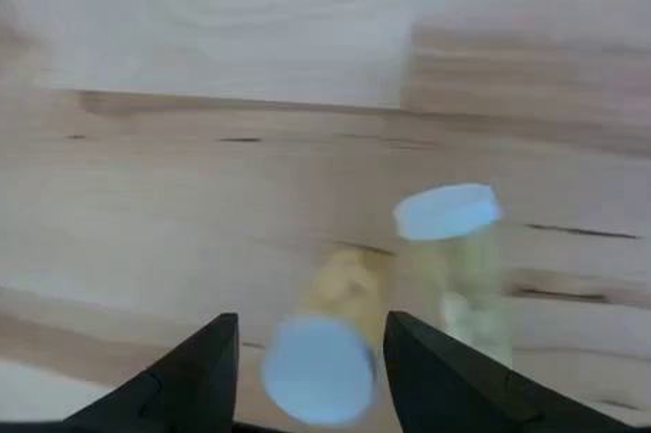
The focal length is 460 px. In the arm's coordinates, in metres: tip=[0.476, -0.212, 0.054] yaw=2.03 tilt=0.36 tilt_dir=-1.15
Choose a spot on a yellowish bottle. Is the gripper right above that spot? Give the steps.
Yellowish bottle: pixel (316, 370)
Where the gripper would land: (312, 331)
Gap right in the image ≈ 0.002 m
Gap up in the image ≈ -0.007 m
Image right, in the arm's axes = (cos(yaw), sin(yaw)) = (cos(2.03), sin(2.03)) = (-0.443, 0.896)
Image up, in the arm's axes = (-sin(yaw), cos(yaw)) = (-0.896, -0.443)
Move = gap right × image right + gap up × image up = 0.002 × (-0.443, 0.896) + (-0.007) × (-0.896, -0.443) = (0.005, 0.005) m
New position = tip + move = (0.476, -0.212) + (0.005, 0.005) = (0.481, -0.207) m
Length of the move = √(0.005² + 0.005²) = 0.007 m
Lined up (within 0.02 m)? 0.007 < 0.02, so yes
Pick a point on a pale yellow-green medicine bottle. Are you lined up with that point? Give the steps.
Pale yellow-green medicine bottle: pixel (448, 217)
Where the gripper would land: (312, 331)
Gap right in the image ≈ 0.028 m
Gap up in the image ≈ 0.018 m
Image right, in the arm's axes = (cos(yaw), sin(yaw)) = (cos(2.03), sin(2.03)) = (-0.443, 0.896)
Image up, in the arm's axes = (-sin(yaw), cos(yaw)) = (-0.896, -0.443)
Move = gap right × image right + gap up × image up = 0.028 × (-0.443, 0.896) + 0.018 × (-0.896, -0.443) = (-0.029, 0.017) m
New position = tip + move = (0.476, -0.212) + (-0.029, 0.017) = (0.447, -0.195) m
Length of the move = √((-0.029)² + 0.017²) = 0.034 m
Lined up (within 0.02 m)? 0.034 ≥ 0.02, so no
